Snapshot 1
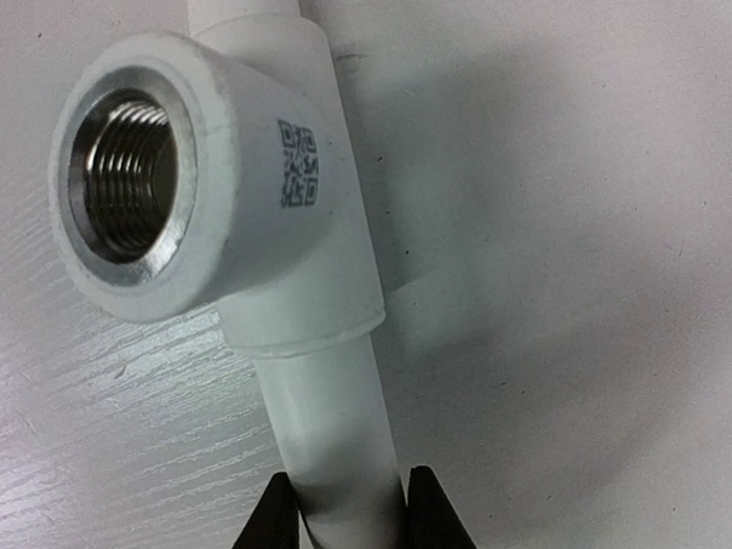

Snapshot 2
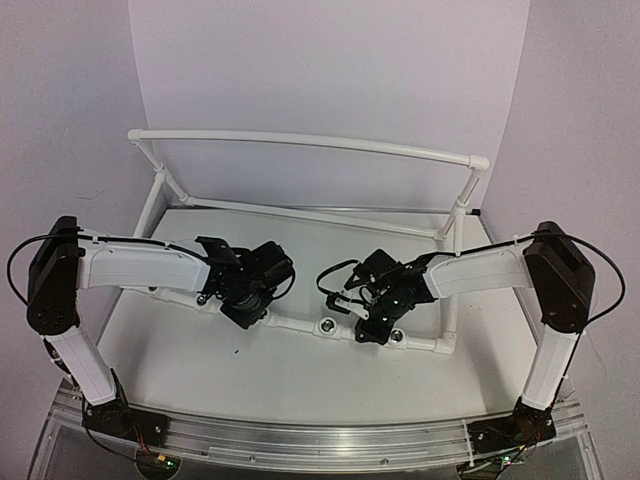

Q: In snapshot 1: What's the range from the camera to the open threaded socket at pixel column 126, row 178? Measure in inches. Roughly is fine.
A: About 2 inches
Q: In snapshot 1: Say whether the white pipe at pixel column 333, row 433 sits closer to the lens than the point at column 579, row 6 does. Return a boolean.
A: True
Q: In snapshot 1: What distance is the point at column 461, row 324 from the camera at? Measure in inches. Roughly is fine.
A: About 4 inches
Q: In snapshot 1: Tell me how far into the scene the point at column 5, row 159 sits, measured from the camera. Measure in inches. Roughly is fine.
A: About 4 inches
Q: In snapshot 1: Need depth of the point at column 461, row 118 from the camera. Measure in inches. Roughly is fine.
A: About 4 inches
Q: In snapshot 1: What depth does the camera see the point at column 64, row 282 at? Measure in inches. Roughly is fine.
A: About 4 inches
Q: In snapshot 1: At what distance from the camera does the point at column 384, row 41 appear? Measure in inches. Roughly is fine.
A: About 4 inches
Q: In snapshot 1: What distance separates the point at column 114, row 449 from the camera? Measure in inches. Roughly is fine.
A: About 4 inches
